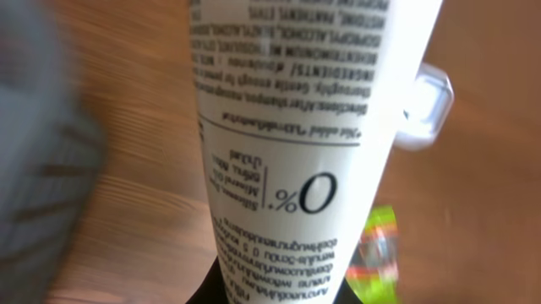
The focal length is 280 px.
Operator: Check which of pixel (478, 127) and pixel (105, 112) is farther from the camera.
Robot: Pixel (478, 127).
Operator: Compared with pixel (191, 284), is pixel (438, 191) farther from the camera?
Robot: Yes.
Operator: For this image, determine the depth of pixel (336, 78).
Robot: 4.5 cm.
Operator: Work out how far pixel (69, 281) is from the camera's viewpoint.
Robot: 38.4 cm.
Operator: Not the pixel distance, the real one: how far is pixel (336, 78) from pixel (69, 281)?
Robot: 49.0 cm.
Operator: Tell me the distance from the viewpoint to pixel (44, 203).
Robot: 37.9 cm.
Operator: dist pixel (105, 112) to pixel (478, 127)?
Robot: 75.3 cm.
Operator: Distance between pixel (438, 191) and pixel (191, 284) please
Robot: 51.0 cm.
